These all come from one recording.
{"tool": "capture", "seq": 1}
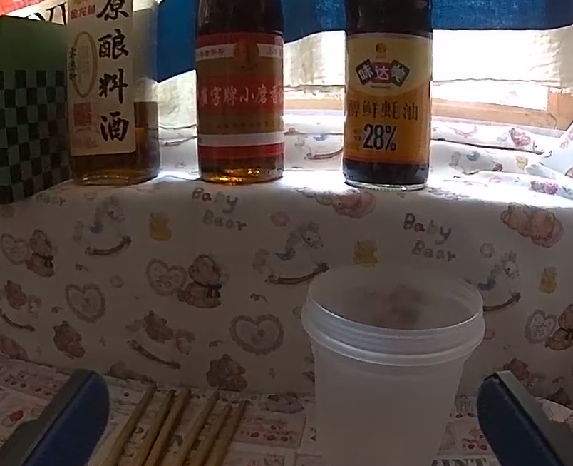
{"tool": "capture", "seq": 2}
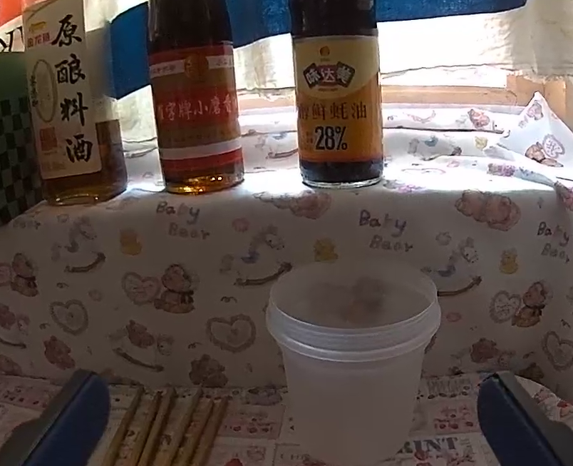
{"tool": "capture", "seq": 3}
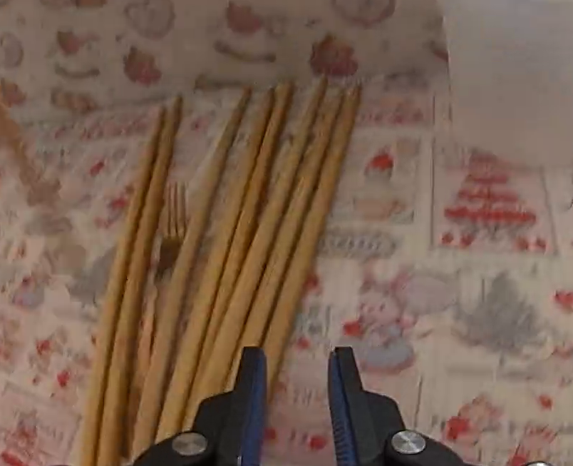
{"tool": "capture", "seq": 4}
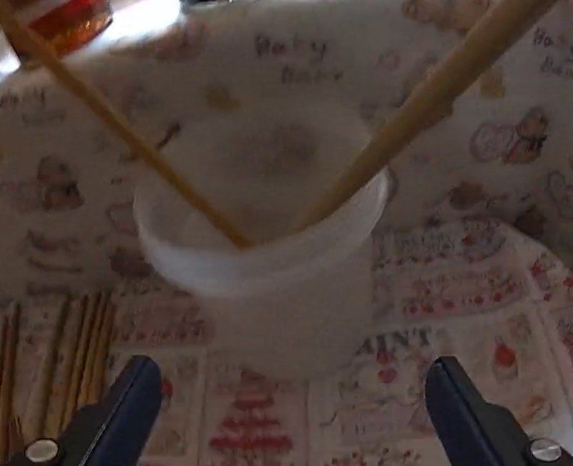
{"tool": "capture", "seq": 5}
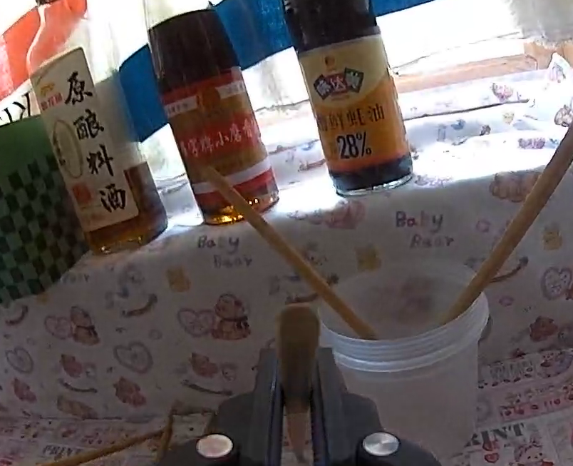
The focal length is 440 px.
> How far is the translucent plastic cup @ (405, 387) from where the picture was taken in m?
around 0.204 m
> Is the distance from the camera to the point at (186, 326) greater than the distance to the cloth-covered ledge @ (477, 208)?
yes
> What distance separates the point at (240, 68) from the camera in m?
around 0.301 m
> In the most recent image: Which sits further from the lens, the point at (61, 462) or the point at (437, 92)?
the point at (437, 92)
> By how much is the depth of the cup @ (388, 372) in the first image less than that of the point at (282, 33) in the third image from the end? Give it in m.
0.060 m
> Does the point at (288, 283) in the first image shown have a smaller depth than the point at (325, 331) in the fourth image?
no
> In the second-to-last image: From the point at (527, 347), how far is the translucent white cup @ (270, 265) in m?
around 0.140 m
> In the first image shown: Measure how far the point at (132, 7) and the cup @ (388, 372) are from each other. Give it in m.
around 0.282 m
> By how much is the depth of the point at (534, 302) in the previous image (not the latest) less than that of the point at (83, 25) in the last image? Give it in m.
0.092 m
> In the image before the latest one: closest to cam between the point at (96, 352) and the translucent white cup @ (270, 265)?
the translucent white cup @ (270, 265)
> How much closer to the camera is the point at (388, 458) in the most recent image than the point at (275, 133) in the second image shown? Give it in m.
0.307 m
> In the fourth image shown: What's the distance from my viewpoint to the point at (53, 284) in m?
around 0.278 m
